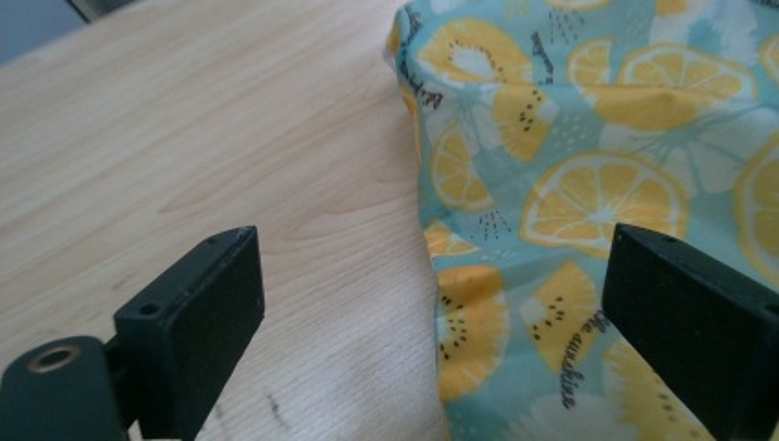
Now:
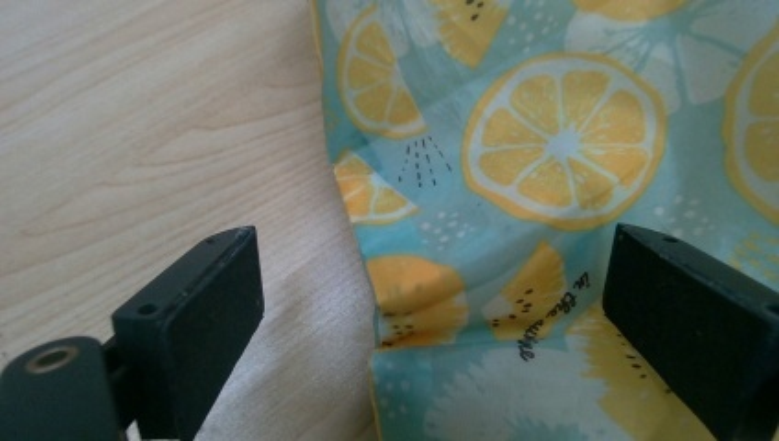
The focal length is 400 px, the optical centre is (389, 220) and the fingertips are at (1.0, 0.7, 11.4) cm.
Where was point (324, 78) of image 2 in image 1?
[420, 169]
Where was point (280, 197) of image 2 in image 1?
[386, 265]
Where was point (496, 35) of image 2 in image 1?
[544, 141]
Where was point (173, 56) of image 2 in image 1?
[311, 159]
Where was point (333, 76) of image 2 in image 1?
[427, 168]
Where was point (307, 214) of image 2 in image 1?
[407, 279]
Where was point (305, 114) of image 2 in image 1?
[406, 202]
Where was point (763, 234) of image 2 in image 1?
out of view
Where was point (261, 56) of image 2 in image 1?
[373, 158]
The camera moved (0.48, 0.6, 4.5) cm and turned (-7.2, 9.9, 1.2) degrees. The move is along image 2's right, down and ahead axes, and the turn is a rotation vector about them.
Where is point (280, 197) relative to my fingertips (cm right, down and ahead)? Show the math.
Match in image 1: (386, 265)
Lens distortion: small
With the camera's turn undone = (386, 265) rotated by (7.2, -9.9, -1.2) degrees = (317, 216)
Parallax in x = 317 - 280 = 37 px
Pixels from centre = 317 - 389 = -72 px
Depth = (focal length × move right - pixels from centre × move ahead) / parallax = (400 × 0.48 - (-72) × 4.5) / 37 = (192 - (-324)) / 37 = 516 / 37 = 13.9 cm
Right of the camera = (x - centre x) × depth / focal length = (280 - 389) × 13.9 / 400 = -3.8 cm
Down from the camera = (y - centre y) × depth / focal length = (197 - 220) × 13.9 / 400 = -0.8 cm
Offset = (right, down, depth) - fingertips = (-3.8, -0.8, 13.9) - (1.0, 0.7, 11.4) = (-4.8, -1.5, 2.5) cm
Between the fingers? no
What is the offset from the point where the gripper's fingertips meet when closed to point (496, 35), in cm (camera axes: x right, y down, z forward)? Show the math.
Match in image 1: (544, 141)
Lens distortion: small
With the camera's turn undone = (544, 141) rotated by (7.2, -9.9, -1.2) degrees = (470, 90)
Parallax in y = 90 - 35 = 55 px
Pixels from centre = 90 - 220 = -130 px
Depth = (focal length × move down - pixels from centre × move ahead) / parallax = (400 × 0.6 - (-130) × 4.5) / 55 = (240 - (-585)) / 55 = 825 / 55 = 15.0 cm
Right of the camera = (x - centre x) × depth / focal length = (496 - 389) × 15.0 / 400 = 4.0 cm
Down from the camera = (y - centre y) × depth / focal length = (35 - 220) × 15.0 / 400 = -6.9 cm
Offset = (right, down, depth) - fingertips = (4.0, -6.9, 15.0) - (1.0, 0.7, 11.4) = (3.0, -7.6, 3.6) cm
Between the fingers? no
